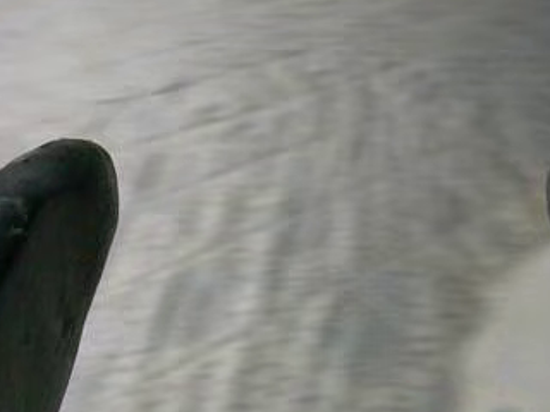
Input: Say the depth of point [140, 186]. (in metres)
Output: about 0.702 m
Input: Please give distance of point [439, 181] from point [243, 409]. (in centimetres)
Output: about 33.9 cm
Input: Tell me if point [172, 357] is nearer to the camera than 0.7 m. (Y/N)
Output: Y
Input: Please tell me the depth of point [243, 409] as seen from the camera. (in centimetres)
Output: about 50.6 cm
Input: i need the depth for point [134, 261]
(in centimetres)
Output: about 61.7 cm
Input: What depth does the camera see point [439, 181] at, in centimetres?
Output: about 72.9 cm
